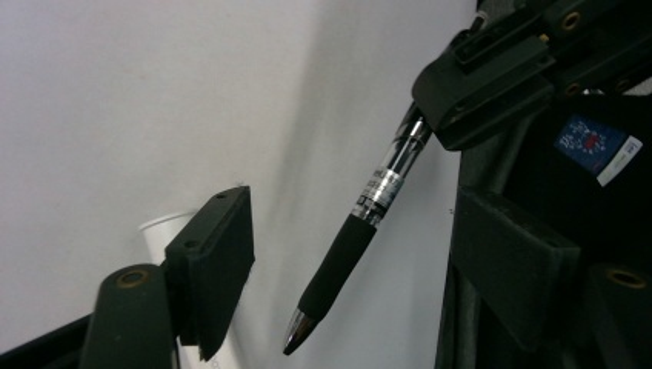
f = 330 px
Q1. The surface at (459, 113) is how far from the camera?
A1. I'd say 4.1 in.

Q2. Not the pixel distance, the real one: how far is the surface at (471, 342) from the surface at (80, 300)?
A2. Looks like 7.8 in.

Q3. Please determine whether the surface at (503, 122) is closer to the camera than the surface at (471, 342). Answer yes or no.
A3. Yes.

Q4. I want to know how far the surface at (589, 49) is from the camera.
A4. Its depth is about 4.0 in.

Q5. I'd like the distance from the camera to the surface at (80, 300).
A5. It's 5.9 in away.

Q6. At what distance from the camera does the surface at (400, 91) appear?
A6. Its depth is about 8.0 in.

